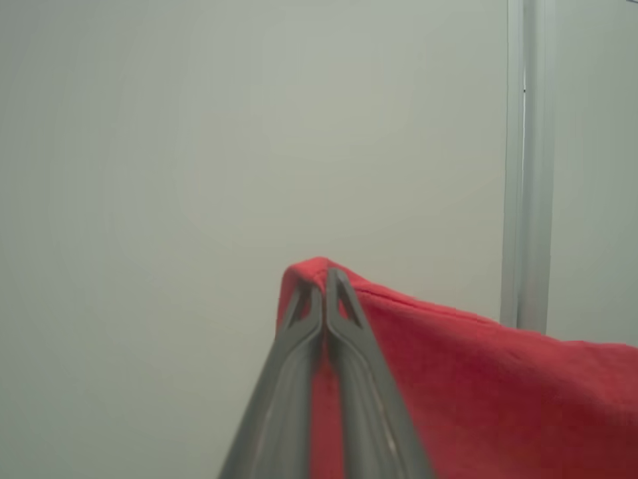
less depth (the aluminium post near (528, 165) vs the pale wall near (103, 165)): The pale wall.
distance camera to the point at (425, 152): 41.6 centimetres.
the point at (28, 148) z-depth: 35.6 centimetres.
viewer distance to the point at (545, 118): 44.0 centimetres.
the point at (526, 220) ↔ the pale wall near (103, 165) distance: 53.1 centimetres.
